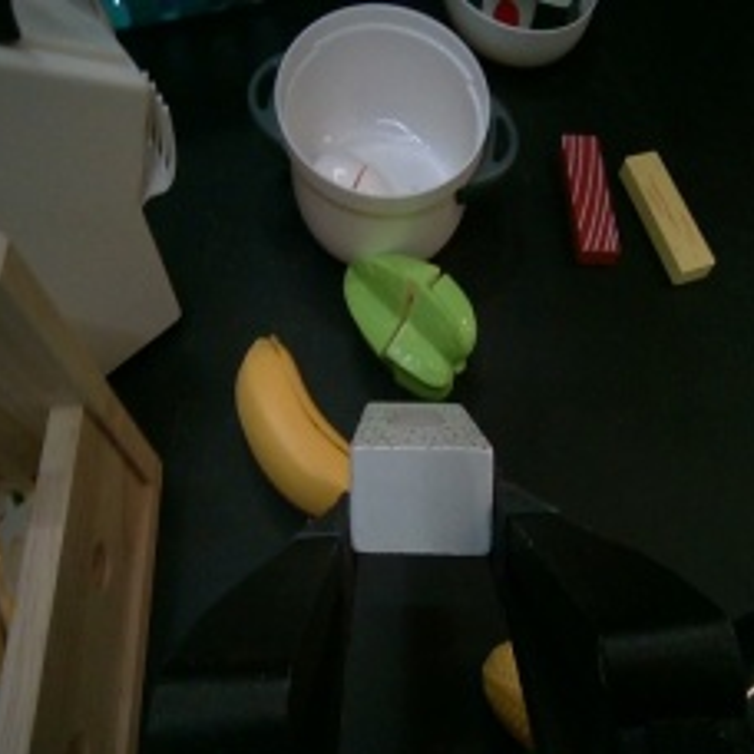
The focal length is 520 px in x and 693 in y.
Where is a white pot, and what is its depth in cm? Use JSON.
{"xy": [385, 120], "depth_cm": 34.2}
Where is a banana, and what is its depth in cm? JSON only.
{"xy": [286, 431], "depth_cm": 24.1}
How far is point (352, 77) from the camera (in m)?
0.32
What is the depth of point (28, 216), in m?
0.20
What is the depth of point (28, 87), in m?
0.17
